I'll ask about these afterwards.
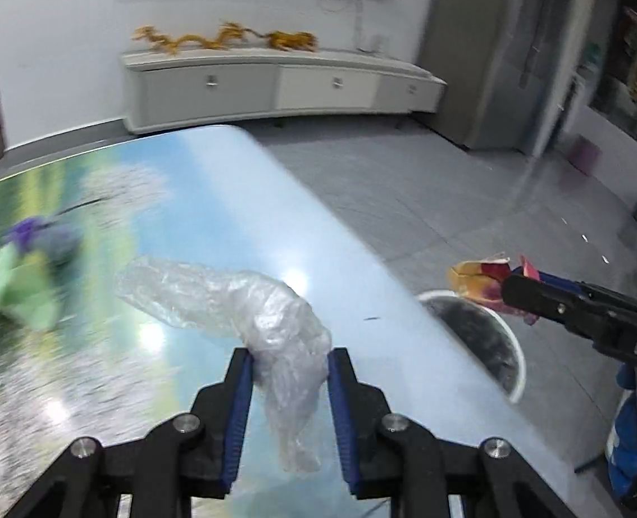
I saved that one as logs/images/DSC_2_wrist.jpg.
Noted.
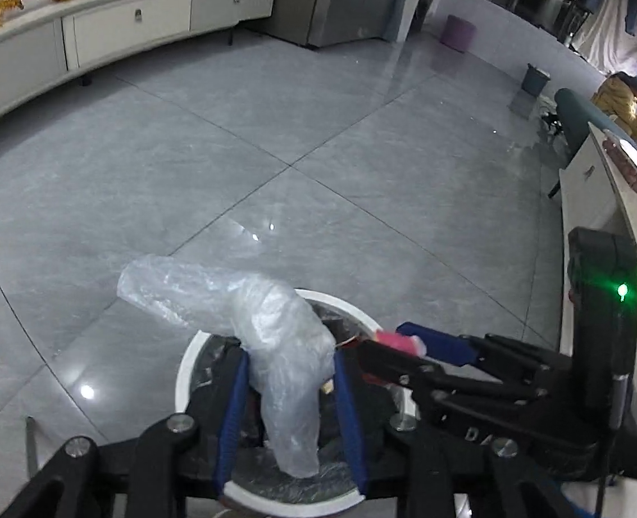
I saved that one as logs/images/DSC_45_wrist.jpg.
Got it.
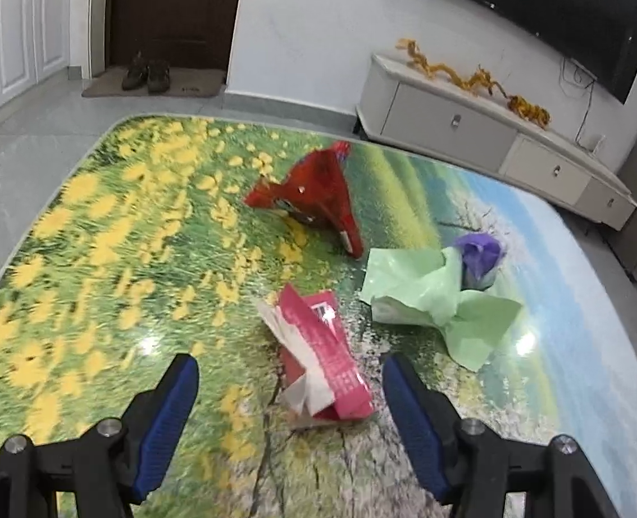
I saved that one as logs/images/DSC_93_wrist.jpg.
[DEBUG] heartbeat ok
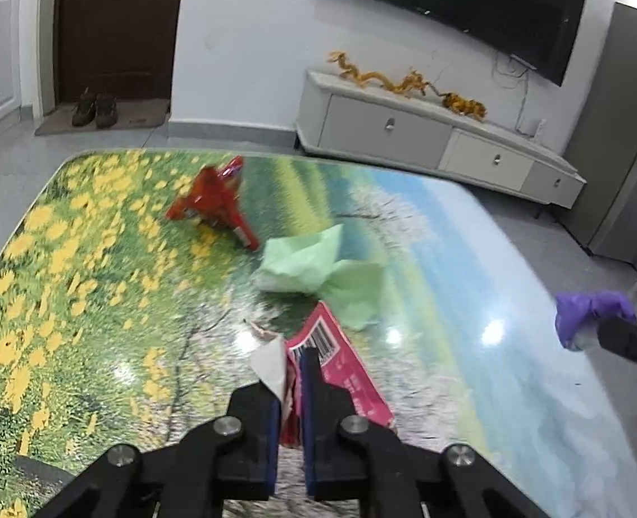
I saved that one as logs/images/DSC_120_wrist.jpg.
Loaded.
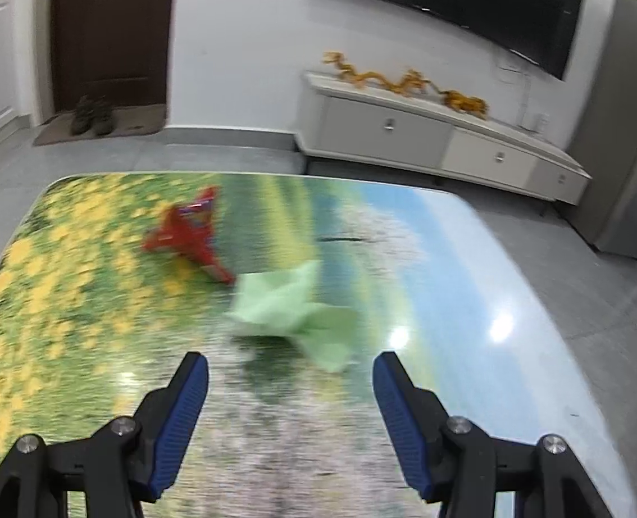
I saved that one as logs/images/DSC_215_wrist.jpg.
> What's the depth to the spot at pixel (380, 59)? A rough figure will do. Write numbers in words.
one hundred thirty-eight centimetres
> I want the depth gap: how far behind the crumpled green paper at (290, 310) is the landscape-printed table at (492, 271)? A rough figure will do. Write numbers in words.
fifteen centimetres
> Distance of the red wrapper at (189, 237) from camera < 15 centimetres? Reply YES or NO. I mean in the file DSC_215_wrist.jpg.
NO
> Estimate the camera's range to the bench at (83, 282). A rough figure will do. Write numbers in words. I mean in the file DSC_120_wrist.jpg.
twenty-two centimetres
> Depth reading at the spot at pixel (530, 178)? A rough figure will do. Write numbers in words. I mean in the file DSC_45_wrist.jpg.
one hundred thirty-eight centimetres
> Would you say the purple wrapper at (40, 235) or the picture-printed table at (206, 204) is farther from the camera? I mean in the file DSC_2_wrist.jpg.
the picture-printed table
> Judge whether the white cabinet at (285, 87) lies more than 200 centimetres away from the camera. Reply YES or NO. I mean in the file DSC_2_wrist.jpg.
NO
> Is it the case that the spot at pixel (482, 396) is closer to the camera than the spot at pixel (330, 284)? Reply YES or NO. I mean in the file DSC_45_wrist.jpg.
YES
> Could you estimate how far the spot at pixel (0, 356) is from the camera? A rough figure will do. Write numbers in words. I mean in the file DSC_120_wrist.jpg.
fifteen centimetres
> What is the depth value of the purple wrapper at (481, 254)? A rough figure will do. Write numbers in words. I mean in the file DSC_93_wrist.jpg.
twenty centimetres
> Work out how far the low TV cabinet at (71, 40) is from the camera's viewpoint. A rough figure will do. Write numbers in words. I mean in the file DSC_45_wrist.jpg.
eighty centimetres
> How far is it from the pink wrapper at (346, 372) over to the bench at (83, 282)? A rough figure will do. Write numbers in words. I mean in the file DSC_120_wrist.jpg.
twenty-one centimetres
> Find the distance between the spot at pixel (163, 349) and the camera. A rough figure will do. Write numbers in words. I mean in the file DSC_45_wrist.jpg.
fifty-seven centimetres
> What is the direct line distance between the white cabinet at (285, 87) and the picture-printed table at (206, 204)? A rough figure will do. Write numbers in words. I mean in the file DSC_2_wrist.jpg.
one hundred thirty centimetres
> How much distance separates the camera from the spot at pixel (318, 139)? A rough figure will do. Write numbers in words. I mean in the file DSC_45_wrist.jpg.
one hundred nine centimetres
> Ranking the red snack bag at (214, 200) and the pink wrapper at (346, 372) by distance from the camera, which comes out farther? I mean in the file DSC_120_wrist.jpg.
the red snack bag
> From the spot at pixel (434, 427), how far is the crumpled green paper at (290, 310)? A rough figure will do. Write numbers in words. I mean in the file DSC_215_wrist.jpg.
fifteen centimetres
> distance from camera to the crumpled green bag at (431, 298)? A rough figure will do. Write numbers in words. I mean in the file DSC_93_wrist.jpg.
eighteen centimetres
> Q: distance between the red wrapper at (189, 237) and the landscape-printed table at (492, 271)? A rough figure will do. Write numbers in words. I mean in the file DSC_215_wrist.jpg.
thirty-three centimetres
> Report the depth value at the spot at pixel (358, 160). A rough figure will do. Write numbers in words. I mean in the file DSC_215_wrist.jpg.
one hundred forty-one centimetres
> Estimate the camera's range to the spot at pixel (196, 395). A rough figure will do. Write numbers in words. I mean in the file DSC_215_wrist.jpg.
ten centimetres
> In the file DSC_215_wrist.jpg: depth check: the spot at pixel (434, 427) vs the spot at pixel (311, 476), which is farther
the spot at pixel (311, 476)
